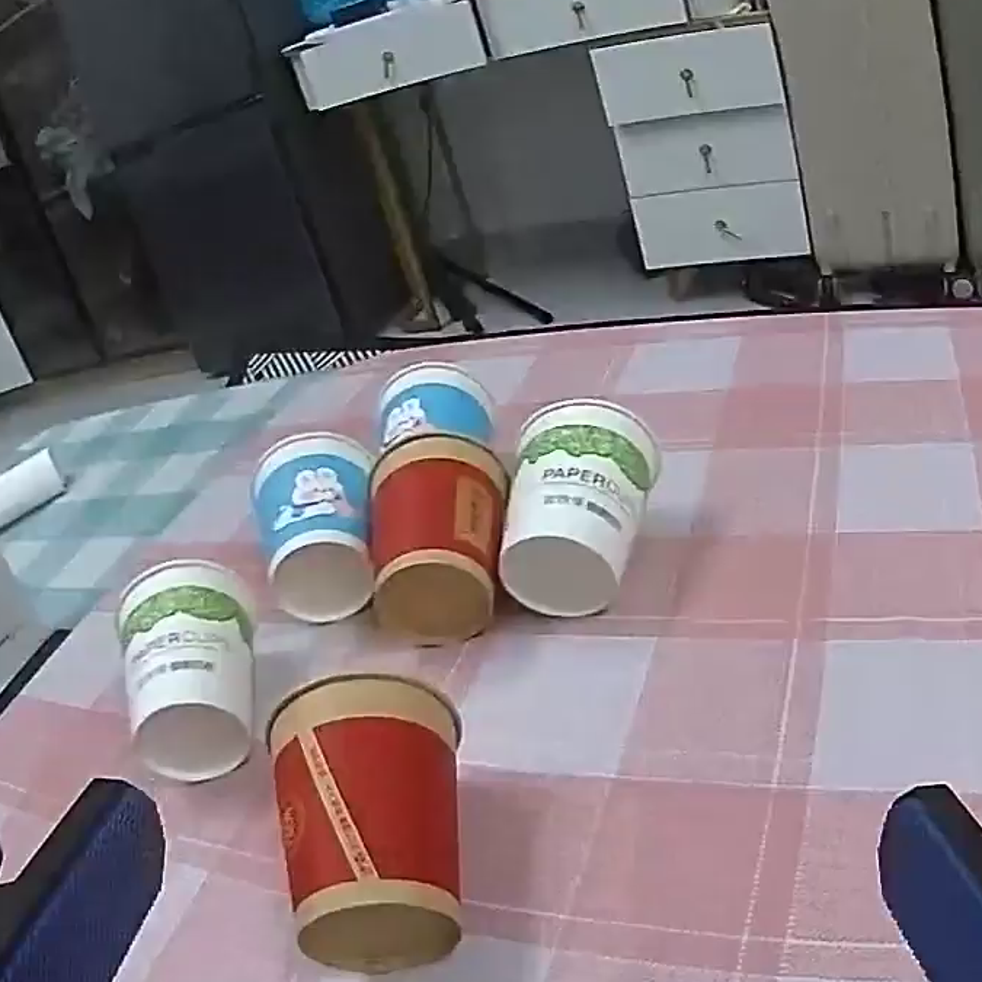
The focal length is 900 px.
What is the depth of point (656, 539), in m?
0.376
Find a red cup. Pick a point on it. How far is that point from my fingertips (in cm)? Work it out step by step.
Where the fingertips would meet: pixel (522, 792), depth ≈ 12.9 cm
Red cup: pixel (362, 749), depth ≈ 25.9 cm
Forward = object depth − fingertip depth = 25.9 − 12.9 = 13.0 cm
Right of the fingertips ≈ -4.6 cm
Down from the fingertips ≈ 2.4 cm
Total distance = √(forward² + right² + down²) = √(13.0² + (-4.6)² + 2.4²) = 14.0 cm
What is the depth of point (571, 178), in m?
2.179
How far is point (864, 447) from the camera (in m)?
0.365
